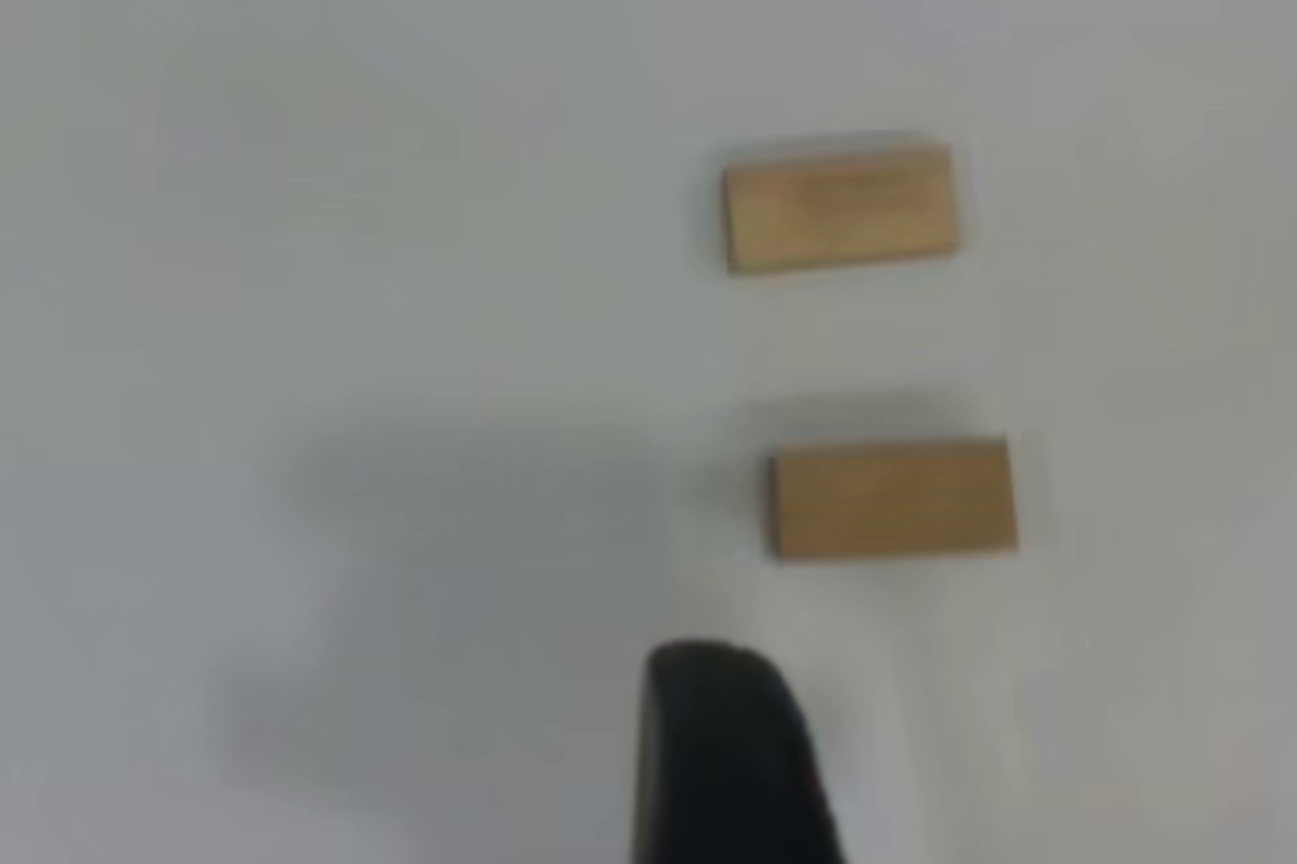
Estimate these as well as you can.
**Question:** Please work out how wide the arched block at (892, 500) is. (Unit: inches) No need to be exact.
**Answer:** ~1 in

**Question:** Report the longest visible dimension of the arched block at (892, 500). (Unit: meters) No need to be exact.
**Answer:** ~0.06 m

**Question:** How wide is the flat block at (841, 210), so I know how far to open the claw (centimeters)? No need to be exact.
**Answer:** ~3 cm

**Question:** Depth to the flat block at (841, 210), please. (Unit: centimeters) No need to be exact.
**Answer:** ~58 cm

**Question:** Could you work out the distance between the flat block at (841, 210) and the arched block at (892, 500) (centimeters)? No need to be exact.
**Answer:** ~8 cm

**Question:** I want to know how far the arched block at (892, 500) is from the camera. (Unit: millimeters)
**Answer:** ~554 mm

